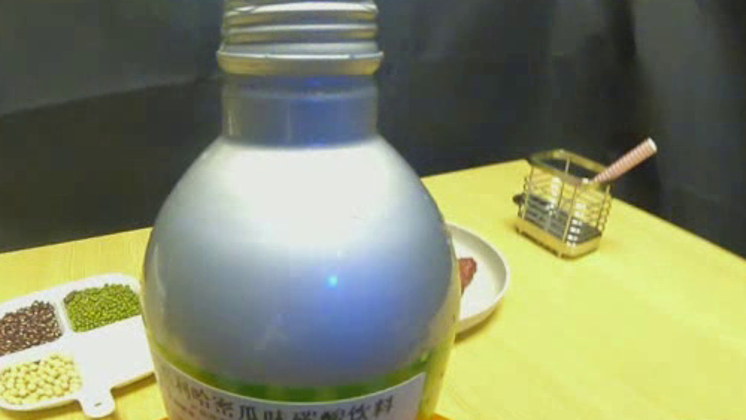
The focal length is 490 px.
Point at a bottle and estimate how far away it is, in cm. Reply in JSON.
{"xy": [299, 256], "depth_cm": 7.4}
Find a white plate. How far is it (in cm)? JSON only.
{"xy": [485, 290], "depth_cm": 40.8}
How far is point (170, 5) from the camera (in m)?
0.533
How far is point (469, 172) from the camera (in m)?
0.731
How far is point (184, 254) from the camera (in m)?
0.079
